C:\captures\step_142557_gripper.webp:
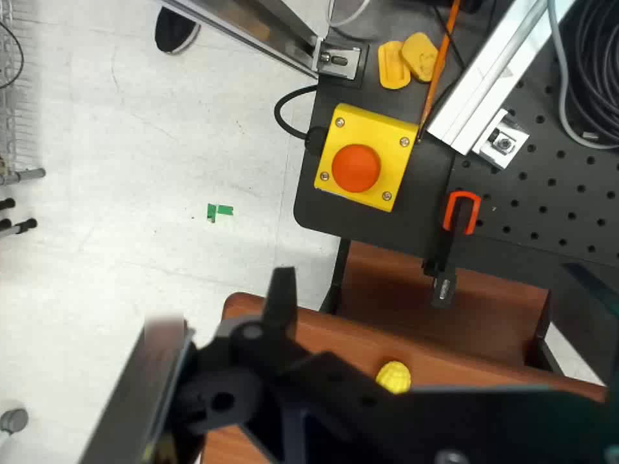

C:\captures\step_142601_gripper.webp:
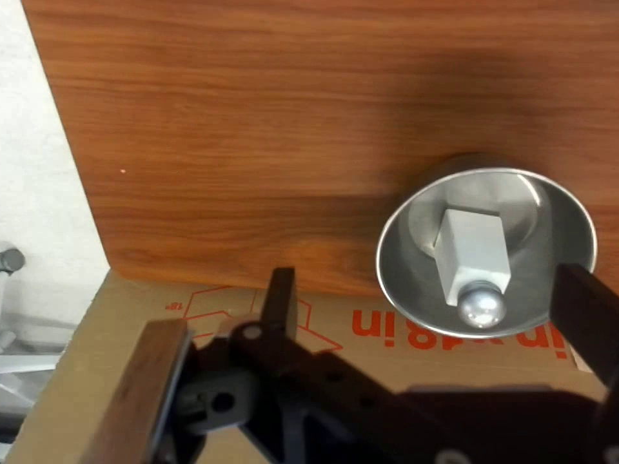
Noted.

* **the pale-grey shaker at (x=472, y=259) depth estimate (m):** 0.27
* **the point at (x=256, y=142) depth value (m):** 0.30
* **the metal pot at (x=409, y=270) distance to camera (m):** 0.31
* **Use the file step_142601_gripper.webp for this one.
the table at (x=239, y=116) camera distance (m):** 0.29
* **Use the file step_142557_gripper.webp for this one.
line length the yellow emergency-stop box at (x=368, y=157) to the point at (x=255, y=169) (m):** 0.82
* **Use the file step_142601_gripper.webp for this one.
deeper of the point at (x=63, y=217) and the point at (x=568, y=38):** point at (x=63, y=217)
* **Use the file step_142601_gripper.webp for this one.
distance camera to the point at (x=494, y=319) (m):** 0.26
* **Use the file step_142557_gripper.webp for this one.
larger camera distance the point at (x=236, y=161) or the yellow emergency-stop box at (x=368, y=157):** point at (x=236, y=161)
